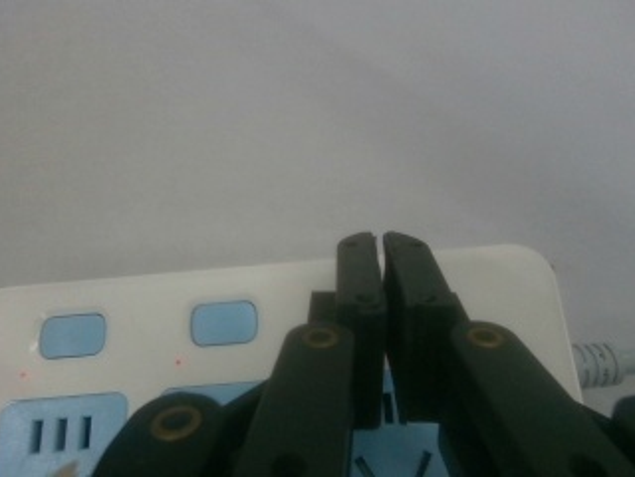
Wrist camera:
between the spot at (26, 114) and the spot at (419, 378) which is further from camera
(A) the spot at (419, 378) (B) the spot at (26, 114)
=> (B)
Using depth, how far is the spot at (26, 114) from the spot at (72, 48)?
(A) 0.7 in (B) 1.3 in (C) 0.3 in
=> (B)
Can you tell if the spot at (340, 54) is more than 10 in away from the camera?
(A) No (B) Yes
=> (A)
Find the distance between the spot at (278, 189) and the camera.
(A) 3.1 in (B) 6.4 in
=> (B)
